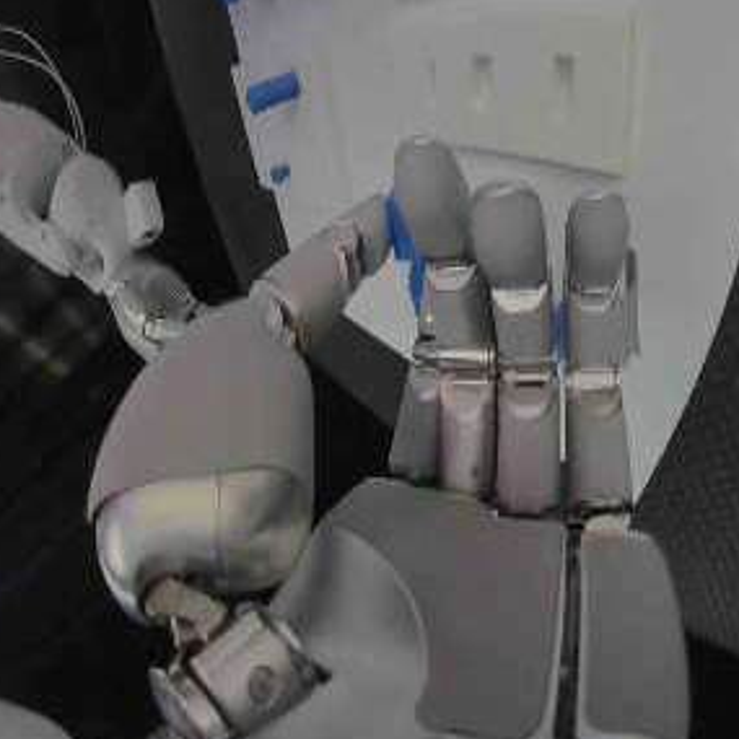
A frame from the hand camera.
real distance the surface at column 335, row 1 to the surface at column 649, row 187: 18.2 cm
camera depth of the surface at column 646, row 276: 11.6 cm
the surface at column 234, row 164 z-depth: 41.1 cm
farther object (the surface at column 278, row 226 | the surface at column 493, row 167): The surface at column 278, row 226
